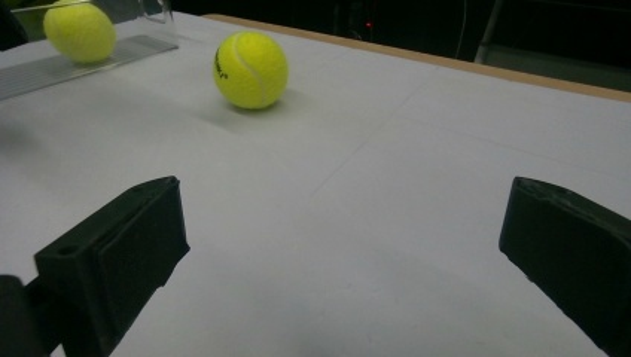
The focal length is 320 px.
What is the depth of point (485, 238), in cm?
18.3
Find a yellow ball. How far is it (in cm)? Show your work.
Pixel: (250, 70)
Endpoints: (251, 31), (251, 107)
Size in pixels = 107 − 31 = 76 px
Actual size ≈ 6.1 cm
Depth = focal length × actual size ÷ size in pixels = 320 × 6.1 ÷ 76 = 25.7 cm
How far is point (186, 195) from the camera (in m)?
0.208
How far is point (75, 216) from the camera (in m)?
0.192
